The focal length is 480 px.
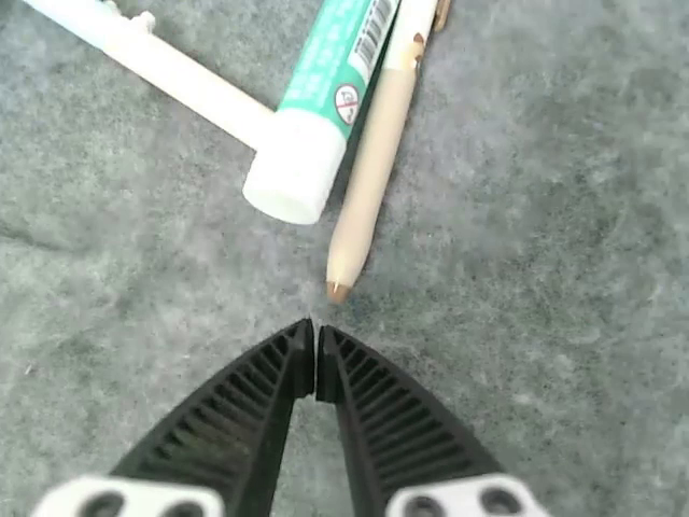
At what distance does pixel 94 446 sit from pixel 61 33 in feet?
0.40

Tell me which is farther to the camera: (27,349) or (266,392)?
(27,349)

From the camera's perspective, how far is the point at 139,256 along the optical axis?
0.14 m

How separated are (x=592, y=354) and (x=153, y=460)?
11.4cm

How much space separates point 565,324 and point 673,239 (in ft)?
0.13

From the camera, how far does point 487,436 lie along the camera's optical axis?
13.3 cm

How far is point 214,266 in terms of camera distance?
138 millimetres

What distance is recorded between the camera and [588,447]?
0.437 ft

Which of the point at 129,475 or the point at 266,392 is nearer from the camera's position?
the point at 129,475

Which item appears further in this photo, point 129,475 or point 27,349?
point 27,349

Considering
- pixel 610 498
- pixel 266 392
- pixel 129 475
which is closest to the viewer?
pixel 129 475

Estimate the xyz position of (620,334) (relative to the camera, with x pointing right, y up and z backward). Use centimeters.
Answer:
(7.4, -2.1, -13.6)

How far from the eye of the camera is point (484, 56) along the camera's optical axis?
0.473 ft

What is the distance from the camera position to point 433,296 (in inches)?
5.40

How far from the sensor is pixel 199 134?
14.2 cm

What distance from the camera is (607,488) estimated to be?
13.2cm

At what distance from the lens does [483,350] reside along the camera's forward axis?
135 mm

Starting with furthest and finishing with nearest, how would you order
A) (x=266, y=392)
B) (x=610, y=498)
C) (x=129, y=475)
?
(x=610, y=498), (x=266, y=392), (x=129, y=475)

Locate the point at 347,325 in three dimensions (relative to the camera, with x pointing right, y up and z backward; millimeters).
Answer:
(-2, -19, -137)

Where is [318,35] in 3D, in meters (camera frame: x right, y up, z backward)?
(-0.010, 0.059, -0.127)

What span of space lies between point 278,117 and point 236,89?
2.5 cm

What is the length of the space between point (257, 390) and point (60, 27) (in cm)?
12.6

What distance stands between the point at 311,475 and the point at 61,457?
0.07 metres
